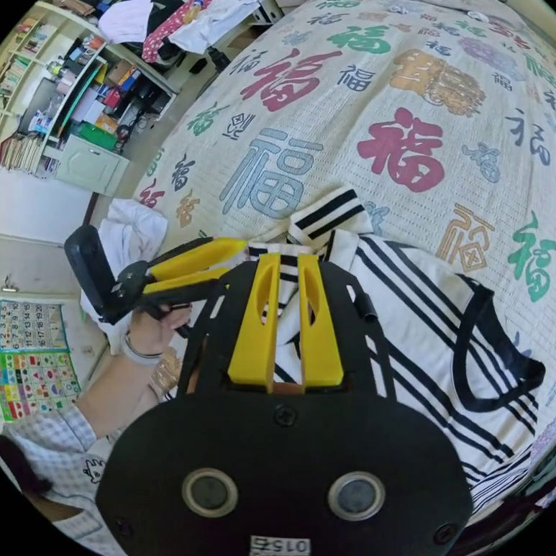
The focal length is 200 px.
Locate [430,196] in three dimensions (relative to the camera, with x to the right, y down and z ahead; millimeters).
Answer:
(209, -108, 213)

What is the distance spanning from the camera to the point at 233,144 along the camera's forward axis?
1.143ft

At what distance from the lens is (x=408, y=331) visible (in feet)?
0.73

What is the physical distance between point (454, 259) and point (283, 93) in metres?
0.44

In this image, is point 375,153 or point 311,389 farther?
point 375,153

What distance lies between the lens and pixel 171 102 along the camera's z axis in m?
1.37

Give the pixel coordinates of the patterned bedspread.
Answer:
[403, 89]

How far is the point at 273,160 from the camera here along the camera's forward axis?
31.0cm

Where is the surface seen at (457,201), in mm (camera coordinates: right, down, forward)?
(247, -100, 196)

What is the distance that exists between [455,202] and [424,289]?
13.2 cm

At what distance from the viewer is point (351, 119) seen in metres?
0.26

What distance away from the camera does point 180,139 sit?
429 mm

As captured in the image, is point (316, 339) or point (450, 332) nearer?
point (316, 339)

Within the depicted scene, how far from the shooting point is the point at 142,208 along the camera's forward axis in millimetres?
430

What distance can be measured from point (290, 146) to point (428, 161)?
22.6cm

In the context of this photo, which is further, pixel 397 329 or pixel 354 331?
pixel 397 329

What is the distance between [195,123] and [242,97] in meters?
0.15

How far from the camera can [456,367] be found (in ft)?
0.62
